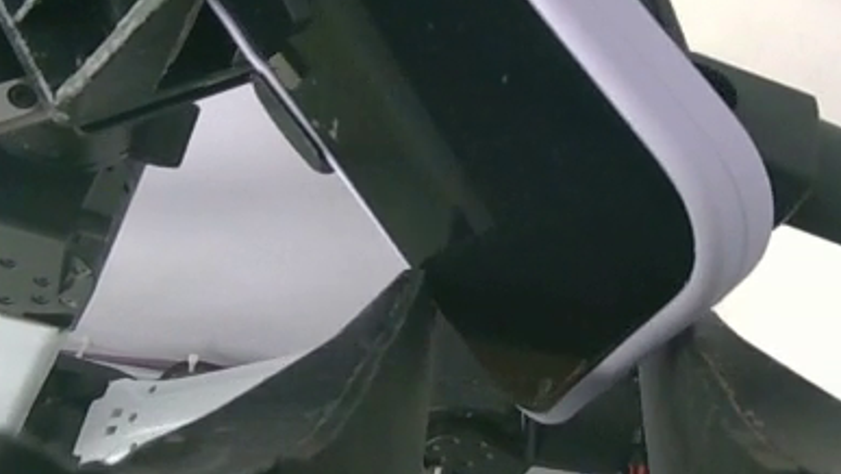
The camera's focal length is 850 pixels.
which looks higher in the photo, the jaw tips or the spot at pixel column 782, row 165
The spot at pixel column 782, row 165.
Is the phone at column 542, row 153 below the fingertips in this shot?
No.
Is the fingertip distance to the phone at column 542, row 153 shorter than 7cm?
Yes.
